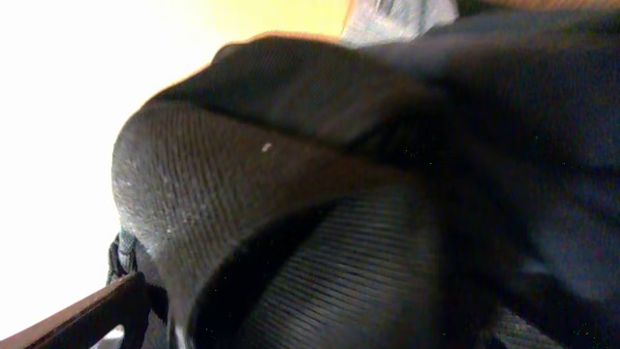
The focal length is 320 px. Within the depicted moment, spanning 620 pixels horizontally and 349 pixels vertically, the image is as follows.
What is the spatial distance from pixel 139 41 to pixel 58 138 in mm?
162

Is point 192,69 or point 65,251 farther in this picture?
point 65,251

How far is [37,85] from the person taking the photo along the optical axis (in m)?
0.340

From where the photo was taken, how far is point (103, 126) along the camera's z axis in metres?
0.389

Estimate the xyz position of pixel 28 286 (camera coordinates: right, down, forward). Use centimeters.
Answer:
(-45.1, 18.3, 50.4)

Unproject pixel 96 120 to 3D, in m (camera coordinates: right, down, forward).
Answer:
(-0.258, -0.065, 0.382)

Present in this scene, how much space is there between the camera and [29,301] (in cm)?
52.3

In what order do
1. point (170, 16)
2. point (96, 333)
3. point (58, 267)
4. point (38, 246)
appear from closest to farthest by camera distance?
point (96, 333), point (170, 16), point (38, 246), point (58, 267)

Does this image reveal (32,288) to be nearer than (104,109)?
No

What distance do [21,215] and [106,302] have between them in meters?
0.494

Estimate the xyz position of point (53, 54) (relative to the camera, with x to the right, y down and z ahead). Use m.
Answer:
(-0.267, -0.125, 0.328)

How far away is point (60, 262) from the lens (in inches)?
19.43

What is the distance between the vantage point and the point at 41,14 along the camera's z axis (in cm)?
30.5

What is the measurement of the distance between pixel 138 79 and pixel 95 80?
0.044 metres

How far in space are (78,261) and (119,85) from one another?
31.8 cm

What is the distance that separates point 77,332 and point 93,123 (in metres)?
0.396

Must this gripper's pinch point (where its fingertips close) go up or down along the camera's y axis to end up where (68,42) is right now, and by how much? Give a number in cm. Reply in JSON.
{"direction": "up", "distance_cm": 17.2}

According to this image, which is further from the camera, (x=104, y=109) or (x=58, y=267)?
(x=58, y=267)

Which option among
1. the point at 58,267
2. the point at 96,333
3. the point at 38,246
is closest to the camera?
the point at 96,333

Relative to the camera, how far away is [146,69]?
36.2 cm

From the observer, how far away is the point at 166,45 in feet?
1.159

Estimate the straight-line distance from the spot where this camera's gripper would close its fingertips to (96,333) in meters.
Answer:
0.053

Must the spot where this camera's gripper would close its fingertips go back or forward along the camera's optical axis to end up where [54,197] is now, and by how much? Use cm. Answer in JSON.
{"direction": "forward", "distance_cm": 33.2}

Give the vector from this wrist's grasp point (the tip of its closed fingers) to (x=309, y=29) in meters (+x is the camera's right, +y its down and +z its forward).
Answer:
(0.003, -0.214, 0.296)

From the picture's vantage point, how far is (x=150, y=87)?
1.236 feet

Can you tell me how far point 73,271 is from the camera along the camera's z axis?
1.683 ft
